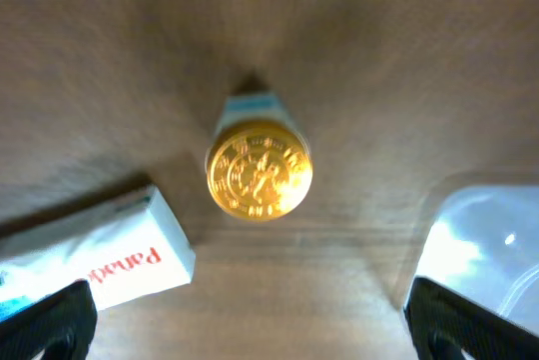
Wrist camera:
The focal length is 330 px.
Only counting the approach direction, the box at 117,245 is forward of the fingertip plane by 6.0 cm.
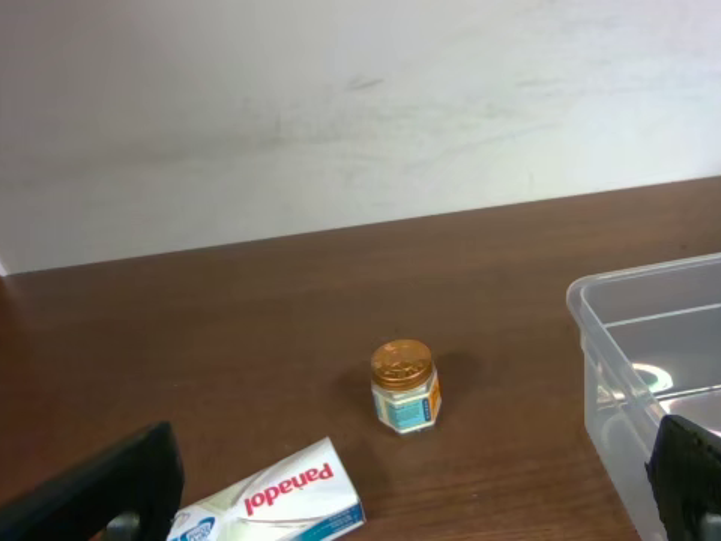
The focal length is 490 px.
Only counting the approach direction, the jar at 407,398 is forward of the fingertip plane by 17.1 cm.
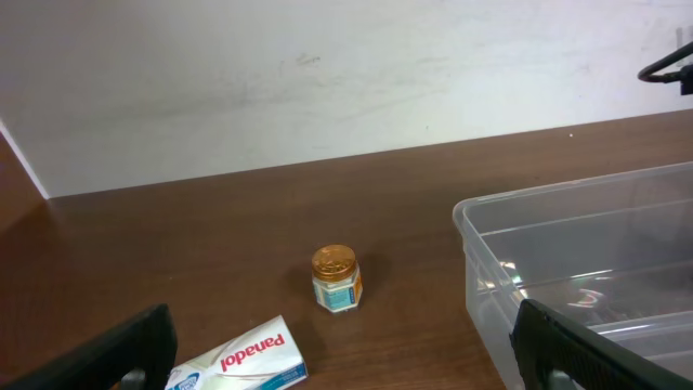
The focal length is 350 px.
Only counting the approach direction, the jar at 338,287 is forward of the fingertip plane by 17.0 cm.
